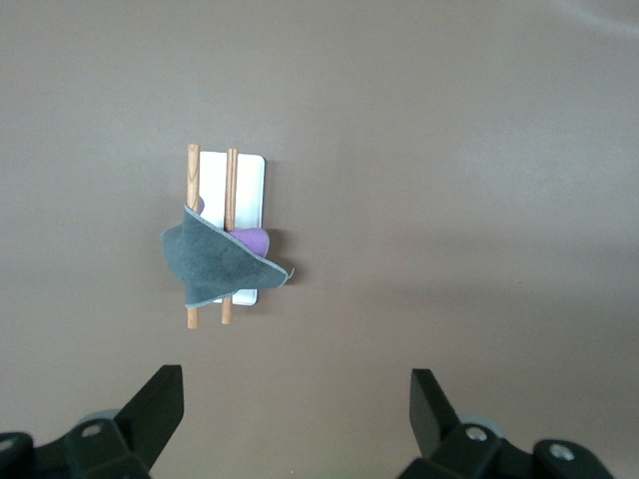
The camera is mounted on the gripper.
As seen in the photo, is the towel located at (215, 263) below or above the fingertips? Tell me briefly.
In the photo, the towel located at (215, 263) is above the fingertips.
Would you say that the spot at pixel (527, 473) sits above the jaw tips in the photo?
No.
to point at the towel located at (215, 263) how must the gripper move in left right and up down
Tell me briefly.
Roughly 0.129 meters left and 0.006 meters up.
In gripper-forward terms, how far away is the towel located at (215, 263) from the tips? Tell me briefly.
About 0.338 meters along the axis.
